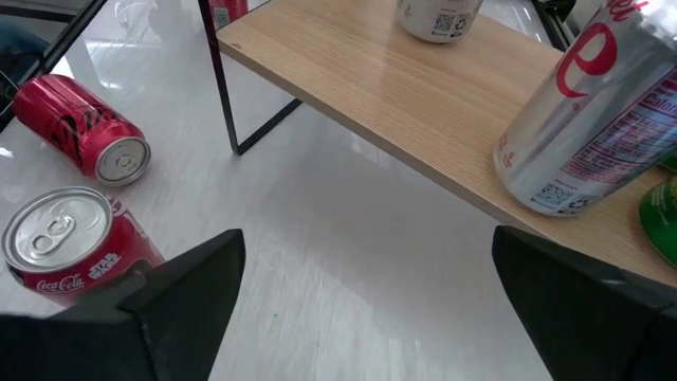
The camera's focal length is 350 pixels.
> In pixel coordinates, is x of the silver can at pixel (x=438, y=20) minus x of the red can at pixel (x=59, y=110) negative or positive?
positive
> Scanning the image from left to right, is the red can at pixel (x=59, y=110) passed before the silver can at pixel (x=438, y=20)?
yes
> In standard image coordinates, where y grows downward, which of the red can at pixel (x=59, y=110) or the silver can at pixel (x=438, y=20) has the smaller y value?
the silver can
